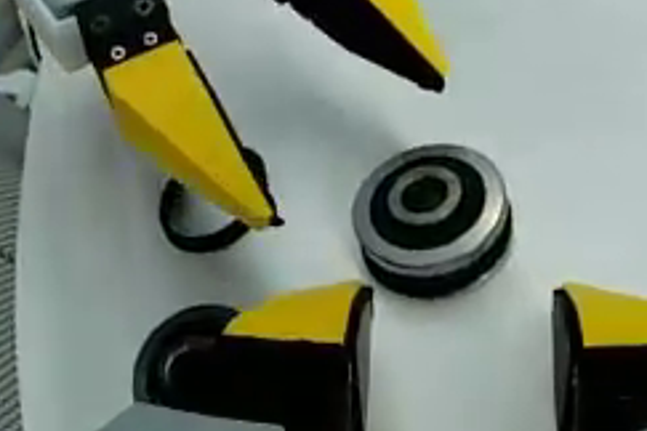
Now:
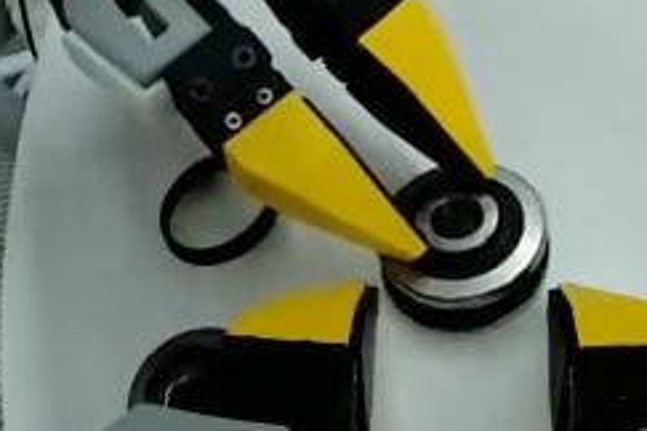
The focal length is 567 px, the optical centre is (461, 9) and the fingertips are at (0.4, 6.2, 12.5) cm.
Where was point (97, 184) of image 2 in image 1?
[100, 183]
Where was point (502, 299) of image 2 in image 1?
[470, 264]
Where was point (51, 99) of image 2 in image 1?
[54, 107]
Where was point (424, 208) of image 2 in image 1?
[394, 187]
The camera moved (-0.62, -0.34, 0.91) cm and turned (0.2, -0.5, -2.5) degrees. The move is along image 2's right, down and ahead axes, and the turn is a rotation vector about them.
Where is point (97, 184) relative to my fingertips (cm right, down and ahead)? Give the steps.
Match in image 1: (100, 183)
Lens distortion: too large to triangulate
Depth by eye ≈ 17.8 cm
Right of the camera ≈ -14.0 cm
Down from the camera ≈ 6.8 cm
From the fingertips = (right, down, depth) - fingertips = (-14.0, 6.8, 17.8) - (0.4, 6.2, 12.5) = (-14.4, 0.6, 5.3) cm
If I closed now, would that point be between the fingertips? no
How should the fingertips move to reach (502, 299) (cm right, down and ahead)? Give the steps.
Match in image 1: (470, 264)
Lens distortion: too large to triangulate
Depth by eye ≈ 11.6 cm
Right of the camera ≈ 0.9 cm
Down from the camera ≈ 6.6 cm
From the fingertips = (right, down, depth) - fingertips = (0.9, 6.6, 11.6) - (0.4, 6.2, 12.5) = (0.5, 0.4, -0.9) cm
If I closed now, would that point be between the fingertips? yes
